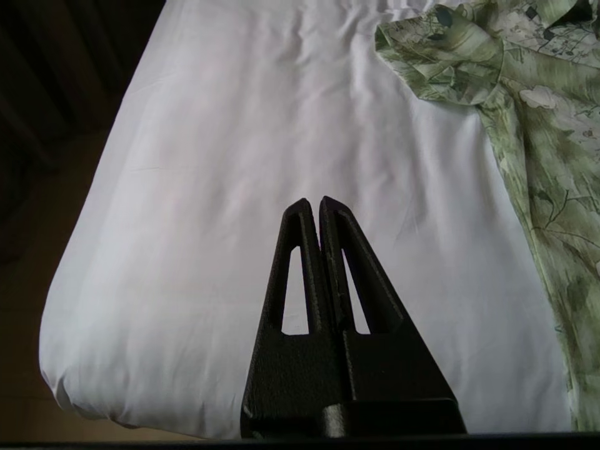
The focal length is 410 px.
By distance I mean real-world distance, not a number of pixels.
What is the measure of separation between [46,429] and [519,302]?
97.9cm

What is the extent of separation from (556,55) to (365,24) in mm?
243

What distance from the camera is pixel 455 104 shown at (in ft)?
1.526

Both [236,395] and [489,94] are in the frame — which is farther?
[489,94]

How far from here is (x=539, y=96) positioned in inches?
18.18

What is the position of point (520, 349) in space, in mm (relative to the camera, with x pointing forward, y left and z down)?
(308, -165, 94)

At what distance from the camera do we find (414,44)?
0.519 meters

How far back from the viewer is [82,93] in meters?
1.324

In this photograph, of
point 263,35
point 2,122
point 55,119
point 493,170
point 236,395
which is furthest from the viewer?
point 55,119

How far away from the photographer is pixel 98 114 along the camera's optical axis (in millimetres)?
1398

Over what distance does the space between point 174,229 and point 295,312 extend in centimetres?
12.7

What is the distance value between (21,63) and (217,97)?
1037mm

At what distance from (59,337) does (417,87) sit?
44.7cm

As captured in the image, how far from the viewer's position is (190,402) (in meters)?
0.283

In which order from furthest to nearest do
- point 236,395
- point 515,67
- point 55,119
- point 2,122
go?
point 55,119 > point 2,122 > point 515,67 > point 236,395

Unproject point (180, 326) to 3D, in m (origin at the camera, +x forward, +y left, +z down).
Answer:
(0.297, 0.090, 0.077)

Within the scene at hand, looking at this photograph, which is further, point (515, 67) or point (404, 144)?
point (515, 67)

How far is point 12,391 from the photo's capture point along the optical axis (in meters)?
0.894

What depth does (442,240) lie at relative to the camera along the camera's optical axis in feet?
1.164

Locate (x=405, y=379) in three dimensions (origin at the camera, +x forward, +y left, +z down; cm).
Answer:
(7.4, -1.9, 2.8)

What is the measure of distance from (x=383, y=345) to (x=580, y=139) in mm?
445

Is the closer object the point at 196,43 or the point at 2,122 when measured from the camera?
the point at 196,43

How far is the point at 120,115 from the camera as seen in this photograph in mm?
437
